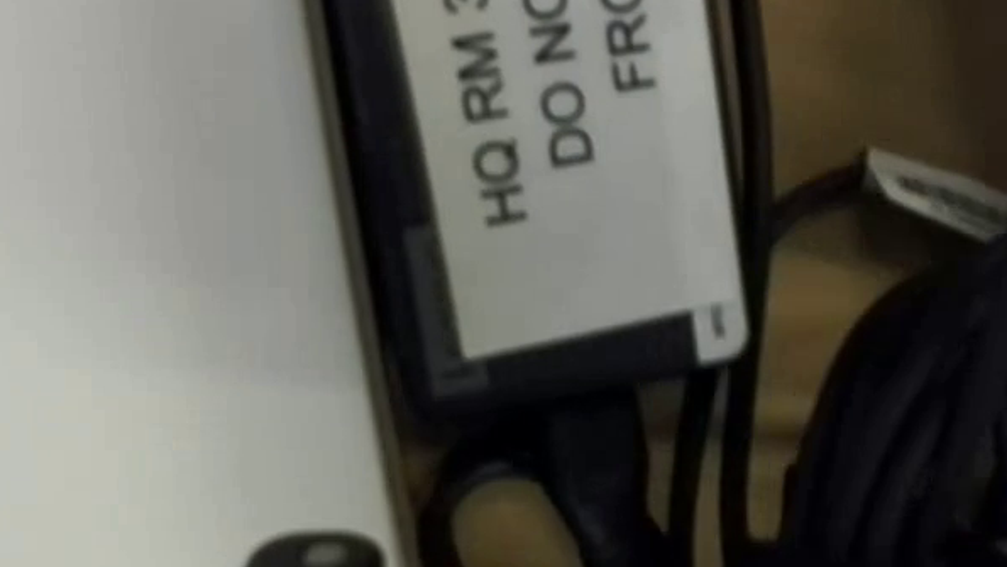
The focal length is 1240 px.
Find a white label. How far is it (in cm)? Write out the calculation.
Location: (613, 176)
Opposite edges: (411, 84), (709, 41)
Span in the image = sqrt((709 - 411)^2 + (84 - 41)^2) = 301 px
Actual span ≈ 4.4 cm
Distance from the camera = focal length * actual span / span in the image = 1240 * 4.4 / 301 = 18.1 cm
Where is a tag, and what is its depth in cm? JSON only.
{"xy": [936, 193], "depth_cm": 20.1}
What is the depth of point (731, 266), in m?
0.188
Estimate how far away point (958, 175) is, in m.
0.204
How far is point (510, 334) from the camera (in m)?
0.185
